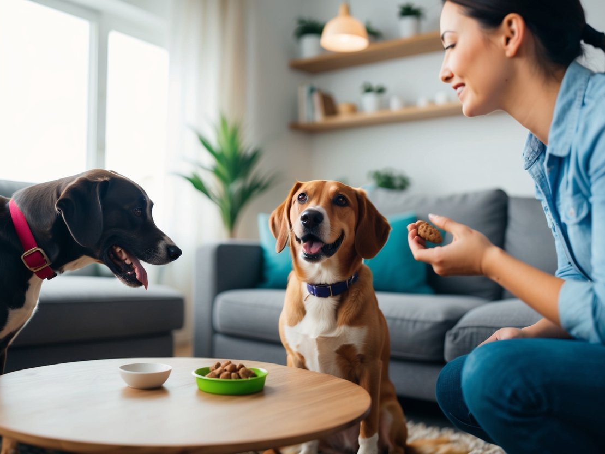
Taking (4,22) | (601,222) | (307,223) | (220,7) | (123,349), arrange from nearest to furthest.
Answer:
(601,222) → (307,223) → (123,349) → (4,22) → (220,7)

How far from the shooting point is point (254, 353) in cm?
270

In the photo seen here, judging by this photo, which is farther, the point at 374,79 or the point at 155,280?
the point at 374,79

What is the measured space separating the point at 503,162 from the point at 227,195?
208 cm

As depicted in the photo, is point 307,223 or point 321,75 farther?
point 321,75

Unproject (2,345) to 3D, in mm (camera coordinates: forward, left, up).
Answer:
(1416, 778, -306)

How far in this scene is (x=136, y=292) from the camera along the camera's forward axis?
2517mm

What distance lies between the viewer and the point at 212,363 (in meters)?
1.37

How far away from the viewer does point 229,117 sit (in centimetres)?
439

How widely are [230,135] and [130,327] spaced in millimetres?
1922

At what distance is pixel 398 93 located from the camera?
4.63 m

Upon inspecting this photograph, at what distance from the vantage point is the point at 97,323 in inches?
90.9

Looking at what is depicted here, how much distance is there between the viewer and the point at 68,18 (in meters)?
3.81

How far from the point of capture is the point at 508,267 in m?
0.95

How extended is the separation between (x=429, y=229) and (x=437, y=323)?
3.51ft

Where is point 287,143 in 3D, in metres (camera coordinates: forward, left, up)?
(5.03, 0.13, 0.76)

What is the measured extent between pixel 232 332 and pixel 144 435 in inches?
78.1

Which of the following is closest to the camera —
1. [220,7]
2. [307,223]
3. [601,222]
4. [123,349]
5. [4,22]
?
[601,222]

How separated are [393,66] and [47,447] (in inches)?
173

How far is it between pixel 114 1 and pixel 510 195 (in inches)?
125

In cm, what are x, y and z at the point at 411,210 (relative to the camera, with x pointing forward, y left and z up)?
(314, -61, 9)

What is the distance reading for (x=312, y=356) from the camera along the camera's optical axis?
1639 millimetres

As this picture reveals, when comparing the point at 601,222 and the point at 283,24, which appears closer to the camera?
the point at 601,222
